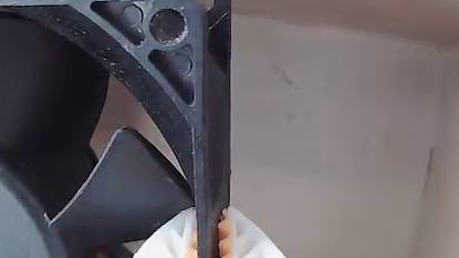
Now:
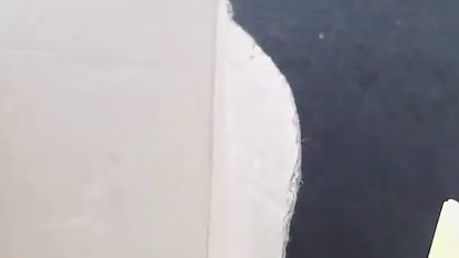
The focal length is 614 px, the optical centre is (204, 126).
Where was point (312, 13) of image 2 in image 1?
out of view
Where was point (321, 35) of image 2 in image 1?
out of view
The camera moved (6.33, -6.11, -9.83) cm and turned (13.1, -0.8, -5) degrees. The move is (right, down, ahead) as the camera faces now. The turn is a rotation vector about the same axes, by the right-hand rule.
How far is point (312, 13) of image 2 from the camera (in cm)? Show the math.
Same point in image 1: out of view, so can't triangulate
Depth ≈ 33.4 cm
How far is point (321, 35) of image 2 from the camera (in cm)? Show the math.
Same point in image 1: out of view, so can't triangulate
Depth ≈ 33.0 cm
